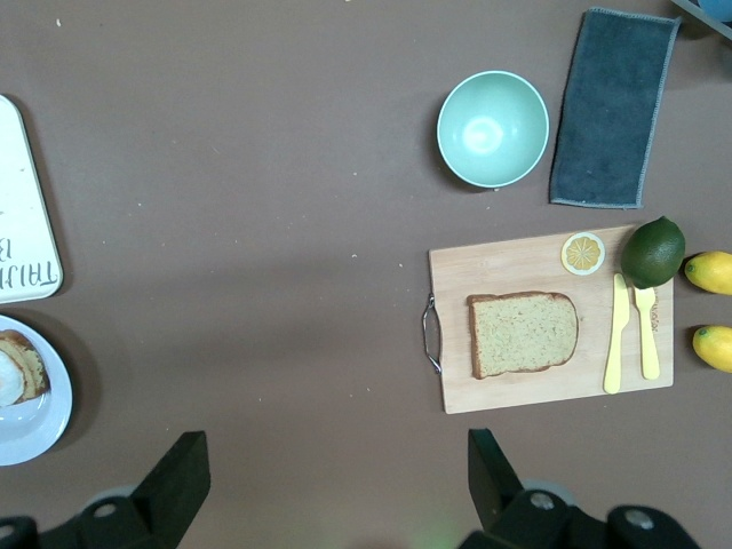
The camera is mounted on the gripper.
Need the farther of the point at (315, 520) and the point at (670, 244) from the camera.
the point at (315, 520)

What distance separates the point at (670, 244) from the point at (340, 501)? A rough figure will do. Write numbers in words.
fifty-seven centimetres

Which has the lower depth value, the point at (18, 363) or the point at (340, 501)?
the point at (18, 363)

